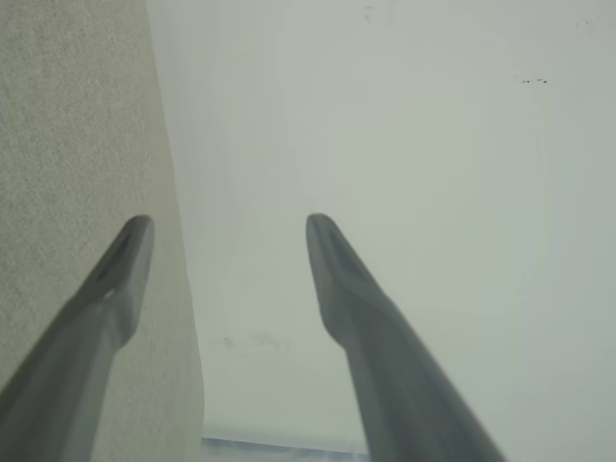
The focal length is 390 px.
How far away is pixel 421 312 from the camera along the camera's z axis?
872mm

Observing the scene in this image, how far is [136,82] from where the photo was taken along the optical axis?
27.4 cm

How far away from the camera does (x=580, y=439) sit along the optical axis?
101.0 centimetres

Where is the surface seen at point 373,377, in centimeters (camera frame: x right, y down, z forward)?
(1.1, 2.5, 7.0)

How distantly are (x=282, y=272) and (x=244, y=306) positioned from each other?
136 mm

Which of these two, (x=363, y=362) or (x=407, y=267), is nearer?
(x=363, y=362)

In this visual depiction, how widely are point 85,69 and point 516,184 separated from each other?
0.69 metres

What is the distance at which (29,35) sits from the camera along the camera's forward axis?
149 millimetres

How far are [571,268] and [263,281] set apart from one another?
0.59 m

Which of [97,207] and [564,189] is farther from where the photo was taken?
[564,189]

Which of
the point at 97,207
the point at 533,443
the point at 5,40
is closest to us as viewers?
the point at 5,40

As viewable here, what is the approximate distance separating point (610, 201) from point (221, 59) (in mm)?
696

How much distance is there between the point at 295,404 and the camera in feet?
3.54

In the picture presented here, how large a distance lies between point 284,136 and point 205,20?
8.53 inches

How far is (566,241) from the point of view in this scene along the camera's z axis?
0.77 meters

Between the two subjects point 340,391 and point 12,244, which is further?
point 340,391

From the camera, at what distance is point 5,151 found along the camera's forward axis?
0.14m

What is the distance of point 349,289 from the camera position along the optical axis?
0.272 feet

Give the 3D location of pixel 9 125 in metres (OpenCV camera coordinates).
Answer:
(-0.126, -0.044, 0.141)

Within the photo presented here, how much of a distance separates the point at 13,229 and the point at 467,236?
2.430ft

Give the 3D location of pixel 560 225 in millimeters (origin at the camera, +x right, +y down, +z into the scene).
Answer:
(446, -11, 752)

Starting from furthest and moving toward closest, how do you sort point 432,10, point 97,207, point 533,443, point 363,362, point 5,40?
point 533,443, point 432,10, point 97,207, point 5,40, point 363,362

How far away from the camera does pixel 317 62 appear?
56.7 centimetres
